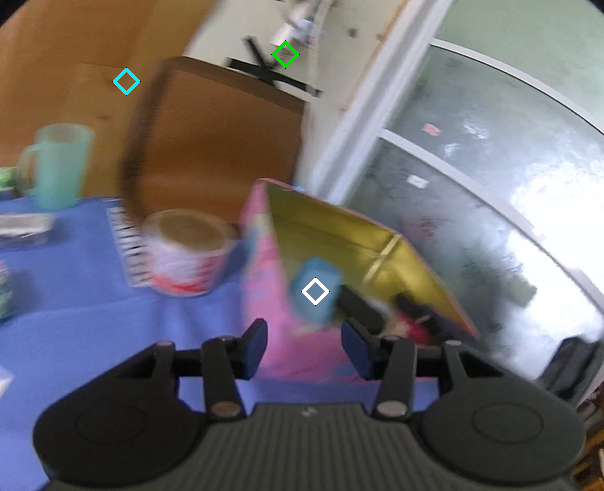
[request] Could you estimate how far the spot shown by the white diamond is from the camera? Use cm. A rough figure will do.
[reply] 29 centimetres
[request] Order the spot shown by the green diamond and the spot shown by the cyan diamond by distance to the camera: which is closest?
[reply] the spot shown by the cyan diamond
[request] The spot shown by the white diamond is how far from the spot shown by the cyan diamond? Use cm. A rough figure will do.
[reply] 40 centimetres
